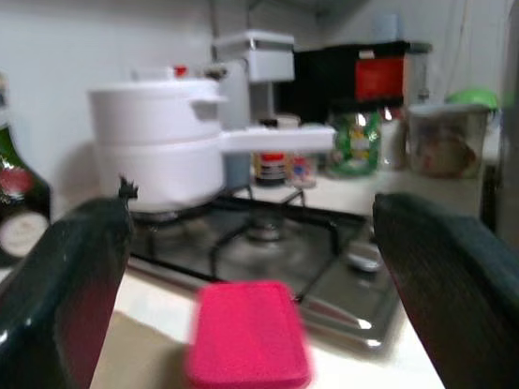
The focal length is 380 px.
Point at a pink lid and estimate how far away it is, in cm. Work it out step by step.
Pixel: (246, 332)
Edge pixels: (193, 334), (304, 334)
Apparent size = 304 − 193 = 111 px
Physical size ≈ 6.3 cm
Distance from the camera = focal length × physical size / apparent size = 380 × 6.3 / 111 = 21.6 cm
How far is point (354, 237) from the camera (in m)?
0.462
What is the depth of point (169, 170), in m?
0.502
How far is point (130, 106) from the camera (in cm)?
48.7
